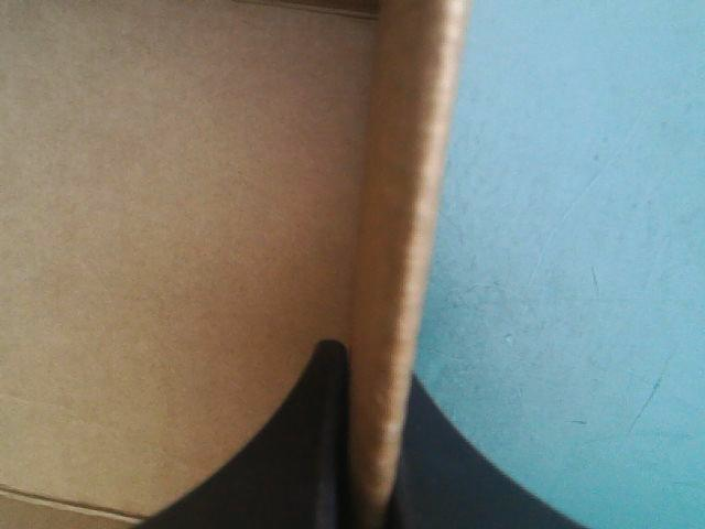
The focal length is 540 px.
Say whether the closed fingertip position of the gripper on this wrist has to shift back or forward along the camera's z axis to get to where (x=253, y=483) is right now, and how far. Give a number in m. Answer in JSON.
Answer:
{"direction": "back", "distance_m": 0.054}

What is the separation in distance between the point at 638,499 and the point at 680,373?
0.193 feet

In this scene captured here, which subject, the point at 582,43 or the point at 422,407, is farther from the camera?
the point at 582,43

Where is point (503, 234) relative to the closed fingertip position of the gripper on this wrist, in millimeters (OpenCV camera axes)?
(67, -34, 122)

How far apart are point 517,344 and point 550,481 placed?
61mm

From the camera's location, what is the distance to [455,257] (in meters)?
0.246

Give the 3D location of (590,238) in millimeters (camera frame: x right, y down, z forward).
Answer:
(106, 0, 243)

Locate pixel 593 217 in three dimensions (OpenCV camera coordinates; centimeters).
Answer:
(10.7, -0.9, 24.3)

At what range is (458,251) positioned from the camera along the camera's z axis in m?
0.246

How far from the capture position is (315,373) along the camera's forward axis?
0.101m

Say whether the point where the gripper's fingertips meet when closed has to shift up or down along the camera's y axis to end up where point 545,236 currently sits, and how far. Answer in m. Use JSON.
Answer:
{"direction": "up", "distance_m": 0.033}

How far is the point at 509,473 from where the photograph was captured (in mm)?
244

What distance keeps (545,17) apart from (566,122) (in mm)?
48

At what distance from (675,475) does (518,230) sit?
0.127 metres

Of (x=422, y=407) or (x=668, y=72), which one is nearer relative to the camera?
(x=422, y=407)

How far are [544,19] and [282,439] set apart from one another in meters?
0.230

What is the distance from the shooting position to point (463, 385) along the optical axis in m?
0.245

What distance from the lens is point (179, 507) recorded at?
62 millimetres

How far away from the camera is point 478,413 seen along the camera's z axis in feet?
0.803

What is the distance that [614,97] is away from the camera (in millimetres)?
244

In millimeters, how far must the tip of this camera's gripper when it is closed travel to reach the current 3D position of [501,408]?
145

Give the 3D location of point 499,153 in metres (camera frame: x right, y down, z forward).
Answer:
(0.067, -0.038, 0.245)

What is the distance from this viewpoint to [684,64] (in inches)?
9.54

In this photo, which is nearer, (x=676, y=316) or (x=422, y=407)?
(x=422, y=407)

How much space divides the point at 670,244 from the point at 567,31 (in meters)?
0.104
